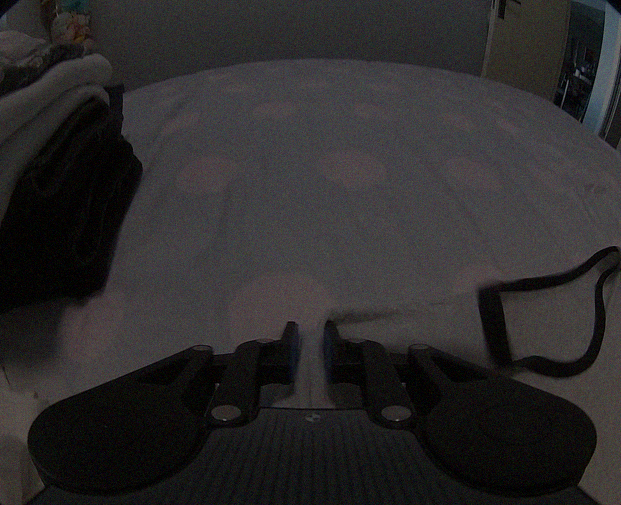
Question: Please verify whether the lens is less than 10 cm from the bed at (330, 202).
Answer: no

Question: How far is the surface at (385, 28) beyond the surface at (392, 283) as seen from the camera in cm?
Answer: 98.8 cm

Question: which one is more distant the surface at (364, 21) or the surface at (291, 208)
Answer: the surface at (364, 21)

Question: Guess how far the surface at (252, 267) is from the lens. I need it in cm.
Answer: 19.1 cm

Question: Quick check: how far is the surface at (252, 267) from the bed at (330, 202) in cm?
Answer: 8.8 cm

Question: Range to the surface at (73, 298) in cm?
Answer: 17.2 cm

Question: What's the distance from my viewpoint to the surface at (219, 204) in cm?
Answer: 23.6 cm

